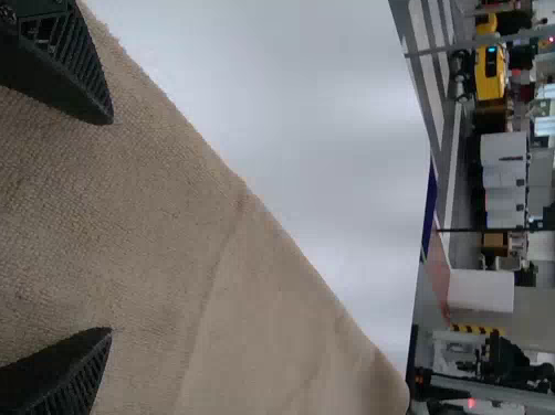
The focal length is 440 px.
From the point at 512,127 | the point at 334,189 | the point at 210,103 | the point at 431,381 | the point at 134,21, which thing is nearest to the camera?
the point at 134,21

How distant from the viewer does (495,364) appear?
3.423 metres

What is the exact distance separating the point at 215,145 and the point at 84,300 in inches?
5.43

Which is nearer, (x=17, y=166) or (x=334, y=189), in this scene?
(x=17, y=166)

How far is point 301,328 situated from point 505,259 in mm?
9029

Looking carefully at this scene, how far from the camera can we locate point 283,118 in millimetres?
364

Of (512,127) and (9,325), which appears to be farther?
(512,127)

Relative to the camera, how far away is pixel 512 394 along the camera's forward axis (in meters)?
2.905

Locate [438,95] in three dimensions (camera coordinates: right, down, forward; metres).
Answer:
(2.151, -1.499, 5.828)

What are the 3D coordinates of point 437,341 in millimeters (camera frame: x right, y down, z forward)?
(1831, 1540, 4882)

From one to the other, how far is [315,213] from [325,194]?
0.101ft

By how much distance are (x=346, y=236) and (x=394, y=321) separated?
9.87 inches

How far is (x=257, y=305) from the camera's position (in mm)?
290

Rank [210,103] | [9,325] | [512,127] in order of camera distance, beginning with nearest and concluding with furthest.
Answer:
[9,325]
[210,103]
[512,127]

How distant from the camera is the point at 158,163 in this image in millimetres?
215

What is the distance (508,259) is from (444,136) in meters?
3.483

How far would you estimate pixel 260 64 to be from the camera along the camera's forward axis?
33.2 cm

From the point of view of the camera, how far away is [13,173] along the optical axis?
0.158 metres

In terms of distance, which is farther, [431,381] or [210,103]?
[431,381]

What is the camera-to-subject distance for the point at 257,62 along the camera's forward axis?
329 mm

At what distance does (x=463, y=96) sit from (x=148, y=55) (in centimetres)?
762.0

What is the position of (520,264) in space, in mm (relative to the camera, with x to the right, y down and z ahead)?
(4593, 1078, 8087)

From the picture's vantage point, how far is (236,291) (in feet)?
0.882
